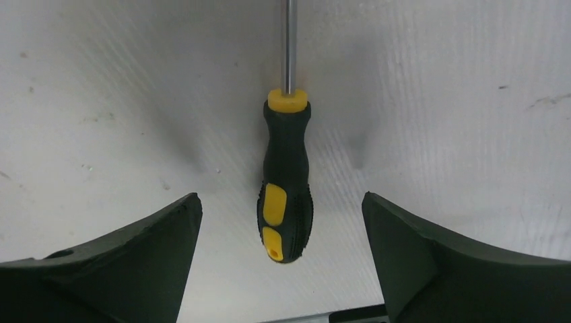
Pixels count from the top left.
(1) How distant is the screwdriver @ <284, 201> from the gripper fingertips? (in millimetres) Return JSON.
Solution: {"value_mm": 10}
